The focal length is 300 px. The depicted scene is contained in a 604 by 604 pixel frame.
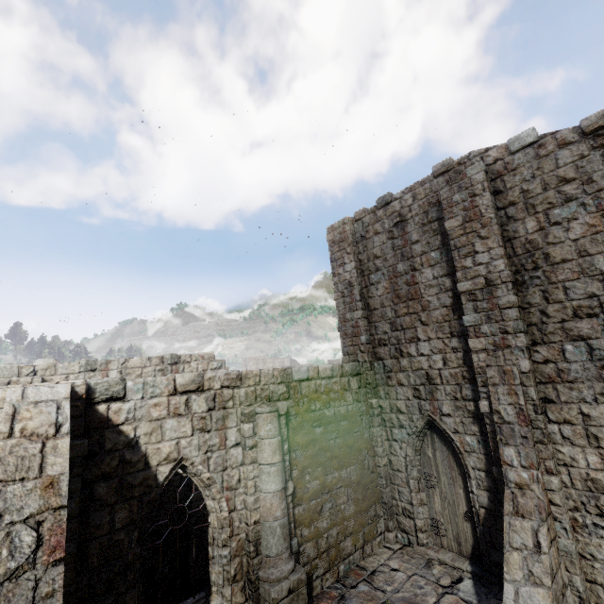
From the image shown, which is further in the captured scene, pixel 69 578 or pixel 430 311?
pixel 430 311

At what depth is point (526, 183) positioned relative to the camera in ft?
26.7

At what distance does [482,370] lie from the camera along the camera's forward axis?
830cm

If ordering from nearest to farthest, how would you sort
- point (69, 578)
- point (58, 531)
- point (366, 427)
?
point (58, 531), point (69, 578), point (366, 427)

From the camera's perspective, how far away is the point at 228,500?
720cm

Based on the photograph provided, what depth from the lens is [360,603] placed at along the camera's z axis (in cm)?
768

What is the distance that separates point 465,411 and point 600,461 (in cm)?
286

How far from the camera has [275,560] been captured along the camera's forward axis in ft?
23.2

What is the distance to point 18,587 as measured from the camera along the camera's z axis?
3043 mm

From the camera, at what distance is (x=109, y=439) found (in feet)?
19.7

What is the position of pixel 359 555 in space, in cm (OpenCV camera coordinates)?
(177, 785, 935)

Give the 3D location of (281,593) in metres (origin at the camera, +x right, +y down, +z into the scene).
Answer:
(-0.45, 6.51, 6.75)

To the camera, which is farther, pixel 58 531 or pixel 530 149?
pixel 530 149

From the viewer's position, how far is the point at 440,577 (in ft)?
27.5

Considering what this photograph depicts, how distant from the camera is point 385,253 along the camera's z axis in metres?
11.4

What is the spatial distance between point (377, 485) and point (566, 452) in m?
5.74

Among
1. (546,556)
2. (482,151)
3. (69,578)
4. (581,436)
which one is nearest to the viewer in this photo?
(69,578)

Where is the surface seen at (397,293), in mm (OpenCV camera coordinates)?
(3454, -289, 10891)

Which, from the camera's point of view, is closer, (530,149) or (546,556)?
(546,556)

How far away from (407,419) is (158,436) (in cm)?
780

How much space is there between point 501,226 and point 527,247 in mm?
924

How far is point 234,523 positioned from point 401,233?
1004cm

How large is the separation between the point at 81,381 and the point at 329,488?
735cm
